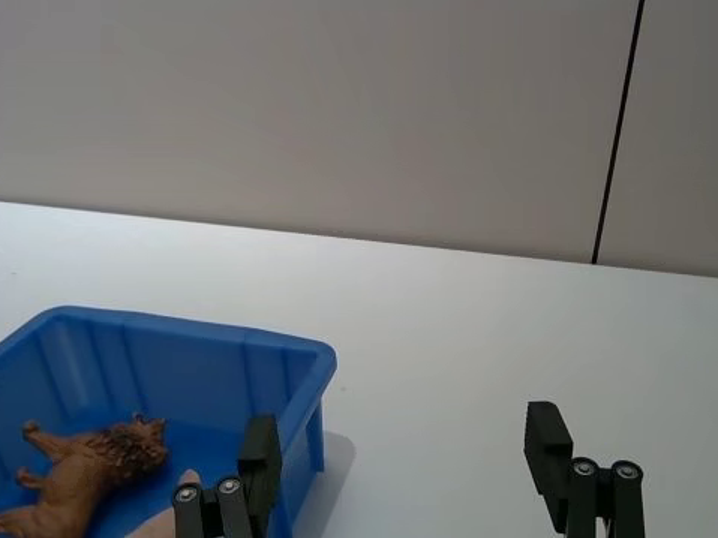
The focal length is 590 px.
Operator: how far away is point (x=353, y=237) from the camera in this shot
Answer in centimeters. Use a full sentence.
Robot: Along the camera's viewing axis, point (x=353, y=237) is 59.5 cm out.
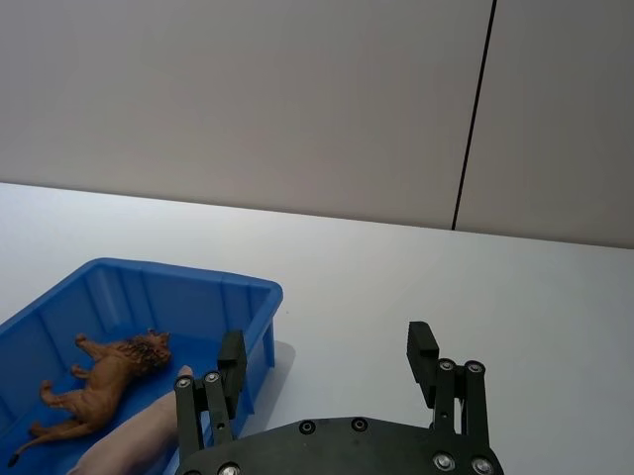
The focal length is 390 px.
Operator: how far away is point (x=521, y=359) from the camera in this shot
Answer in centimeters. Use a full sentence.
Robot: Along the camera's viewing axis, point (x=521, y=359) is 33.0 cm out.
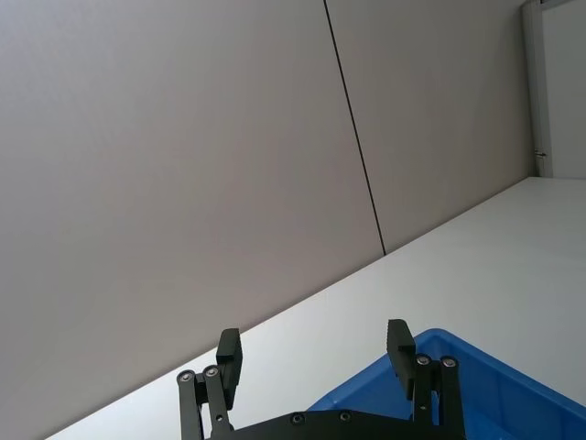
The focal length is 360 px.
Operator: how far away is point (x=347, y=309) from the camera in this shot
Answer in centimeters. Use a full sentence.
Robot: Along the camera's viewing axis, point (x=347, y=309) is 53.5 cm out.
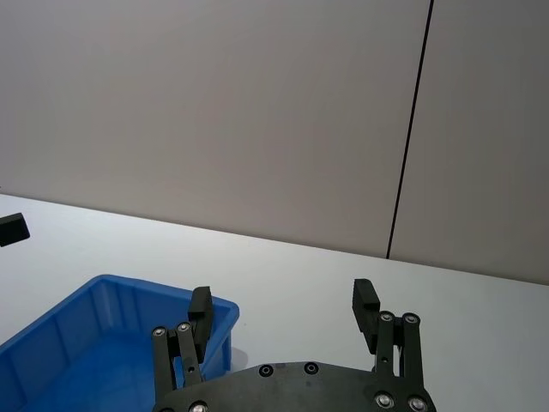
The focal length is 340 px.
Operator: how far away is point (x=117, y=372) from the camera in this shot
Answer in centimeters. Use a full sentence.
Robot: Along the camera's viewing axis, point (x=117, y=372) is 34.5 cm out.
